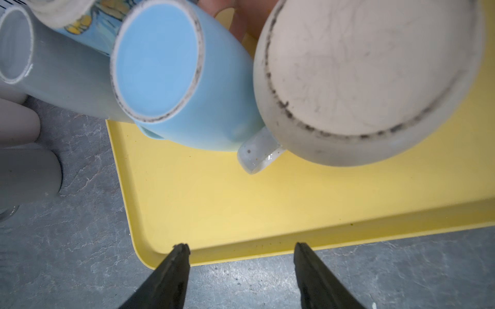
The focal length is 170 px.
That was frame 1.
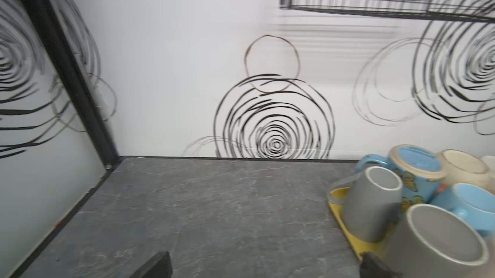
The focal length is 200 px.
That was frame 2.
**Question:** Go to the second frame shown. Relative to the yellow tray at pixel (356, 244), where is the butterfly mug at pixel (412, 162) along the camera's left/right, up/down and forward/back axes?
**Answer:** 8.9 centimetres to the right; 13.0 centimetres up; 0.7 centimetres back

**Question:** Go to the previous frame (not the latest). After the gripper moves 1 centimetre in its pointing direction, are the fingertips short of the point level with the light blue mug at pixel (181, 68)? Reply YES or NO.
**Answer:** YES

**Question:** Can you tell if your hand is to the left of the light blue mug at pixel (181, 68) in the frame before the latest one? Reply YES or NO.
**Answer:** NO

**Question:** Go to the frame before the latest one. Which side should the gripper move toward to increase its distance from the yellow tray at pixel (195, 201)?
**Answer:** right

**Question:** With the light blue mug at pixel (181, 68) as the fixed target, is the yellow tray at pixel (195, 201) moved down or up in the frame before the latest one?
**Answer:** up

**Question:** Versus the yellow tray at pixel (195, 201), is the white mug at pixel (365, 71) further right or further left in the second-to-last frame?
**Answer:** right

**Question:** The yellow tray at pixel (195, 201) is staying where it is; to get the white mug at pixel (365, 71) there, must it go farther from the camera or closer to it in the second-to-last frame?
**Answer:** farther

